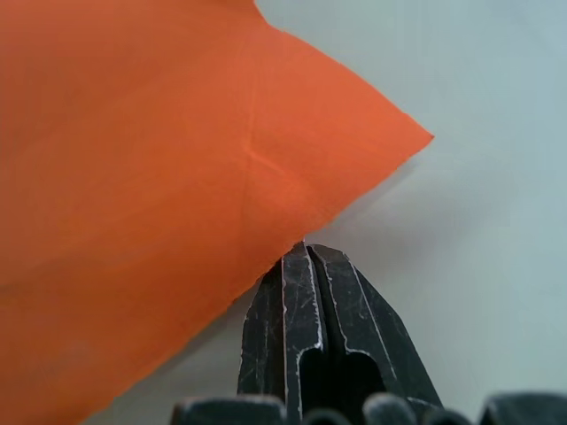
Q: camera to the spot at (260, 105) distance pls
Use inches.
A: about 4.0 in
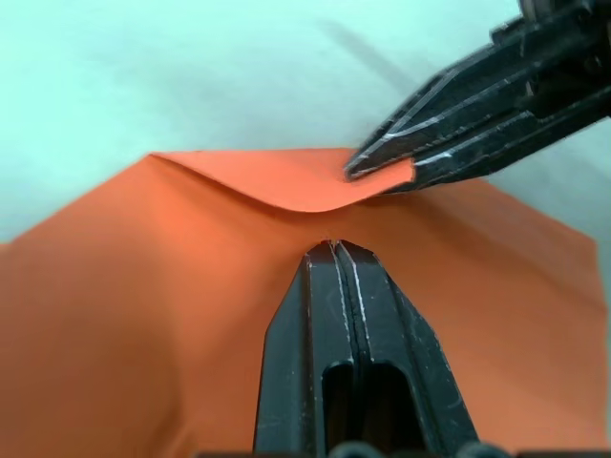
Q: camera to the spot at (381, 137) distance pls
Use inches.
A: about 4.0 in
